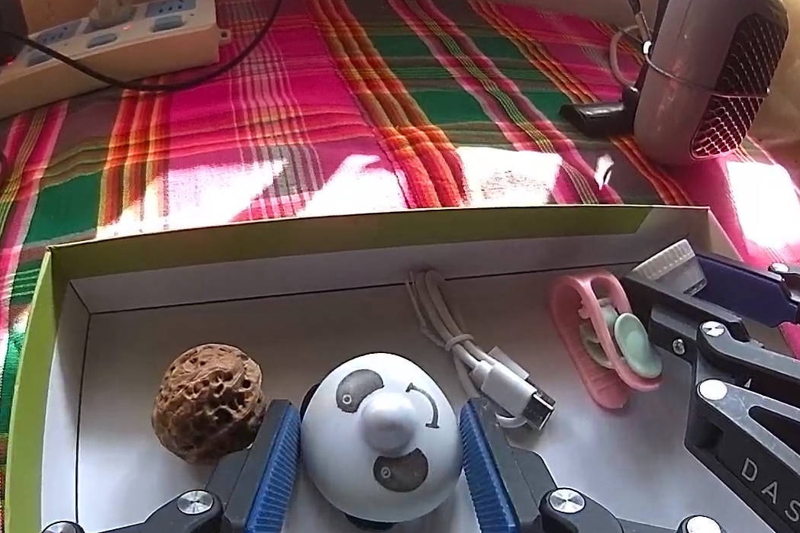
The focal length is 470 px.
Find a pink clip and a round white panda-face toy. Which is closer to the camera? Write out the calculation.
Pink clip: pixel (575, 301), depth ≈ 15.3 cm
Round white panda-face toy: pixel (379, 428), depth ≈ 10.6 cm
Comparison: 10.6 < 15.3
Answer: round white panda-face toy
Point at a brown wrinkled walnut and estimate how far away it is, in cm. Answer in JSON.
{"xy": [210, 405], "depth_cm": 10.2}
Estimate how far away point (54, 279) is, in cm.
11.2
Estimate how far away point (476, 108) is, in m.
0.243
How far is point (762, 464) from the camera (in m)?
0.069
